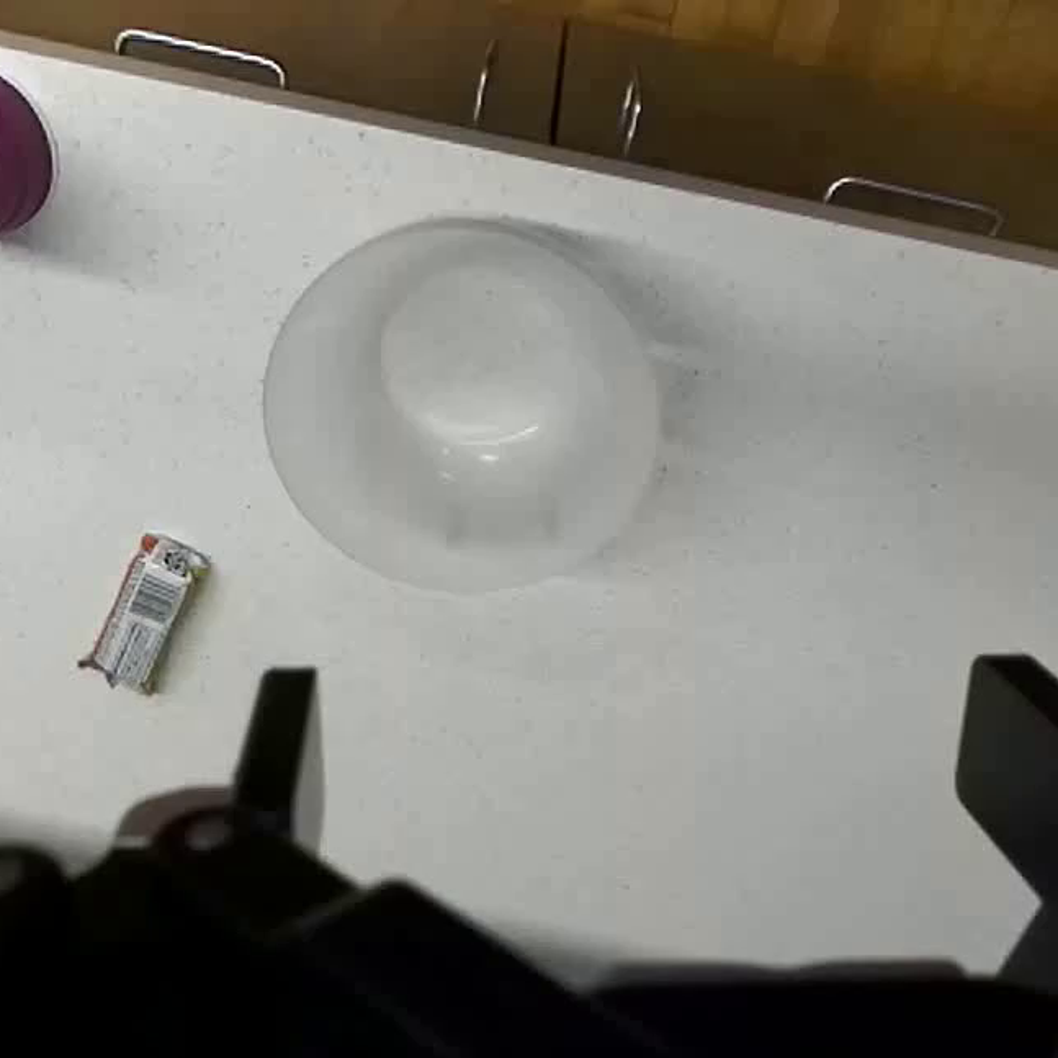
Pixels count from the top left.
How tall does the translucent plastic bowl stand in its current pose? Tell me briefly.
I'd say 8.5 cm.
